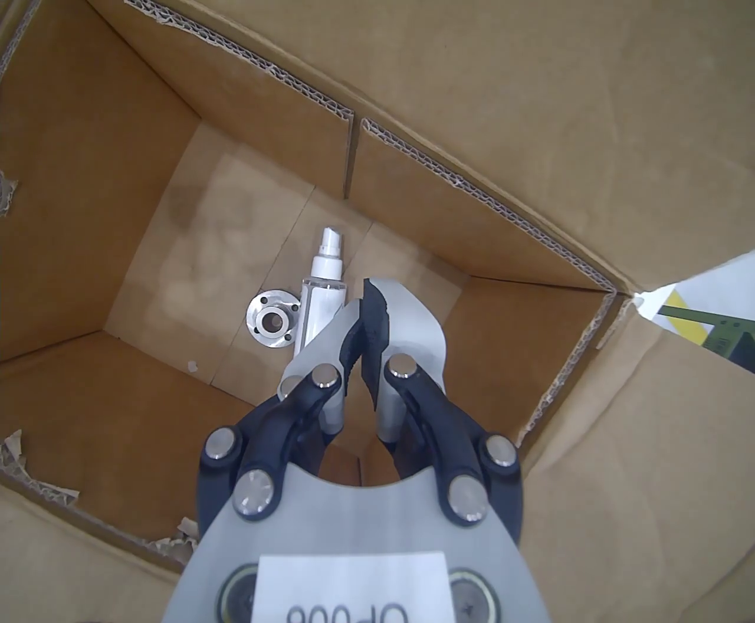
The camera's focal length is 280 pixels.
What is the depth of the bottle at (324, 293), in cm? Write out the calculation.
Actual size ≈ 3.6 cm
Edge pixels: (302, 290), (345, 296)
Size in pixels = sqrt((345 - 302)^2 + (296 - 290)^2) = 43 px
Depth = focal length * actual size / size in pixels = 280 * 3.6 / 43 = 23.4 cm
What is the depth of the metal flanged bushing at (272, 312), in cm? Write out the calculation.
Actual size ≈ 5.3 cm
Edge pixels: (272, 290), (272, 347)
Size in pixels = 347 - 290 = 57 px
Depth = focal length * actual size / size in pixels = 280 * 5.3 / 57 = 26.0 cm
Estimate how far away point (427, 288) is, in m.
0.28
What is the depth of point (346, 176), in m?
0.19
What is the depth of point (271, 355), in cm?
27.7
